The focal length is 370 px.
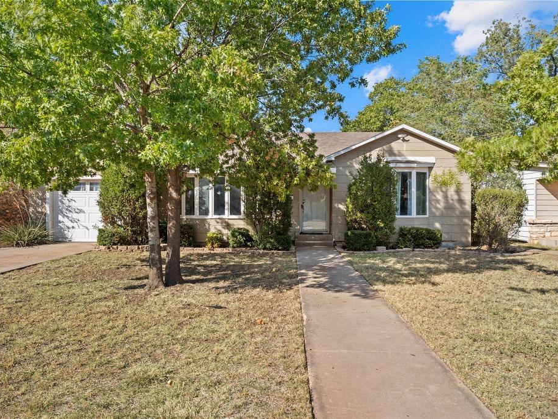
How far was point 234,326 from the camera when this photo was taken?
5112mm

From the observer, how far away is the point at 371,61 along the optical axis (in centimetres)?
1044

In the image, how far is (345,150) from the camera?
1318 centimetres

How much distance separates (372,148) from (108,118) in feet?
32.4

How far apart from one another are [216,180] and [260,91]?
301cm

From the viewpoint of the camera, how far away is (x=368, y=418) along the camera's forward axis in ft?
9.57

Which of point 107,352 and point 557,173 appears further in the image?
point 557,173

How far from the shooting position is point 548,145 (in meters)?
5.64

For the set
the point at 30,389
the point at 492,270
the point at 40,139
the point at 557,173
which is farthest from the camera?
the point at 492,270

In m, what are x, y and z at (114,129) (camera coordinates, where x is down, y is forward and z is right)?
(-1.21, 5.51, -2.48)

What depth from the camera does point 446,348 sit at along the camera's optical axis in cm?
433

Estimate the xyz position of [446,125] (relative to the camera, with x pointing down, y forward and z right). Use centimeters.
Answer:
(-550, 2407, 1096)

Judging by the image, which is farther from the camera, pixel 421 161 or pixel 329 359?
pixel 421 161

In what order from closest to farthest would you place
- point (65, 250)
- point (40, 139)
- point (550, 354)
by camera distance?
point (550, 354) < point (40, 139) < point (65, 250)

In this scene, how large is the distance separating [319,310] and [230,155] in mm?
4547

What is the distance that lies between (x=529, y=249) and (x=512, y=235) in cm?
70

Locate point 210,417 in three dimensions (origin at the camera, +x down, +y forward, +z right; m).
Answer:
(1.66, 2.94, -0.55)

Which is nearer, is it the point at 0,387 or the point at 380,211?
the point at 0,387

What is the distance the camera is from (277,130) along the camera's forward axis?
25.7 ft

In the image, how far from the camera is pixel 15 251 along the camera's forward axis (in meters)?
11.9

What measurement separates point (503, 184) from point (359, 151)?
8.57m

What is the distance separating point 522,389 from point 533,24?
90.2 ft

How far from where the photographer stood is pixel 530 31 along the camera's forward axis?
917 inches
